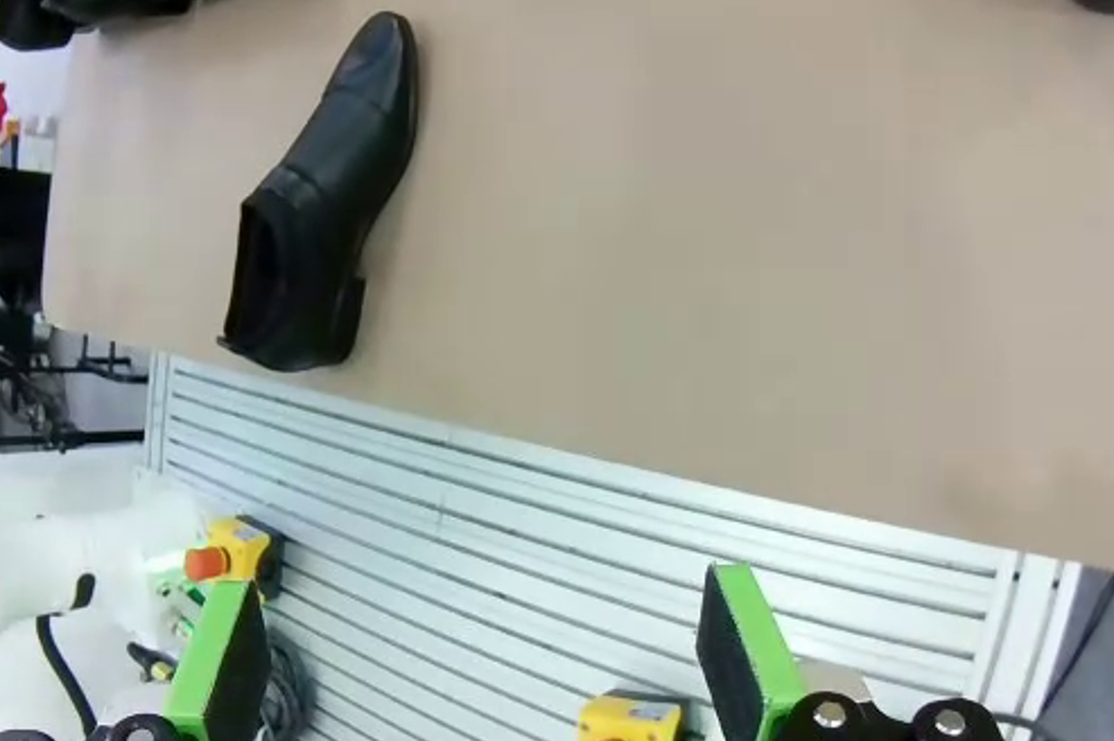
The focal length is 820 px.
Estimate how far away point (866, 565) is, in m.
0.514
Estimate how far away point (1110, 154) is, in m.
0.311
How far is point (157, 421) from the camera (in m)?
1.050
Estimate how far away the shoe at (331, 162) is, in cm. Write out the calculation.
True size: about 27.2 cm
Opposite edges: (269, 369), (376, 14)
Apparent size = sqrt((376 - 269)^2 + (369 - 14)^2) = 371 px
Depth = focal length * true size / apparent size = 820 * 27.2 / 371 = 60.1 cm
